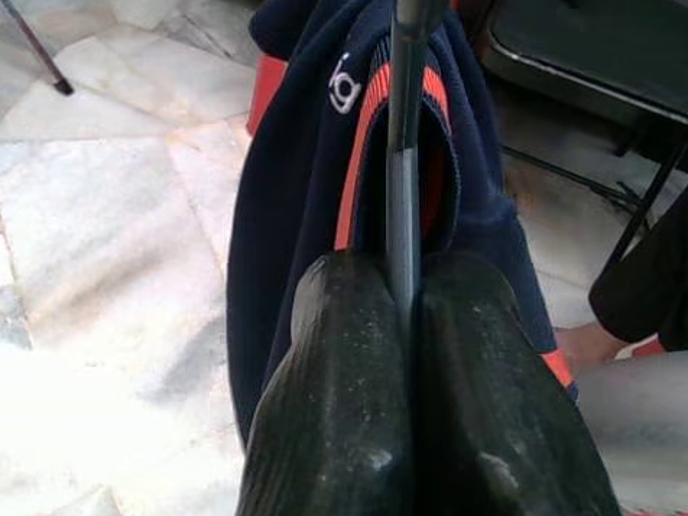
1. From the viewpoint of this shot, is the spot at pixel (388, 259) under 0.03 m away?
No.
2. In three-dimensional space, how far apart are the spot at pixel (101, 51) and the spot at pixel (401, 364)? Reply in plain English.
distance from the spot at pixel (101, 51) to the spot at pixel (401, 364) is roughly 1.442 m
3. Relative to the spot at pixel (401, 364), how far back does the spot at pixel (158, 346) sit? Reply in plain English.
With the spot at pixel (401, 364) set to zero depth, the spot at pixel (158, 346) sits at 0.886 m.
